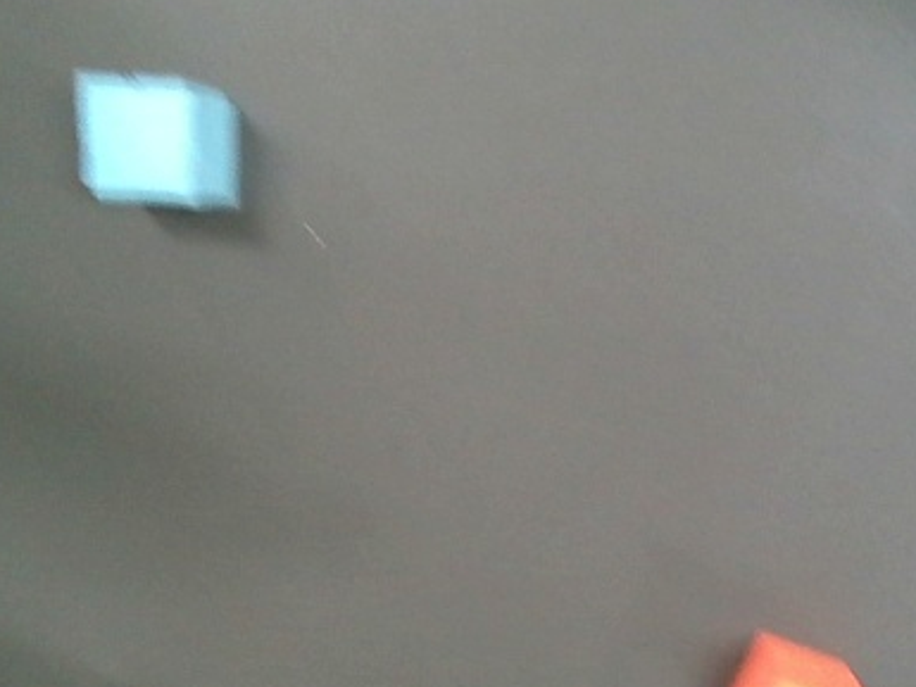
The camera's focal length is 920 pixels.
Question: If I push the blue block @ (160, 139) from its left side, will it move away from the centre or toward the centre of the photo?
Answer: toward the centre

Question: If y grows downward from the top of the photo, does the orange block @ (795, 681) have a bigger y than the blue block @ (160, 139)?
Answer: yes

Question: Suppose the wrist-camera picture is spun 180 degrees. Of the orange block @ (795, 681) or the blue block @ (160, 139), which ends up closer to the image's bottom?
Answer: the blue block

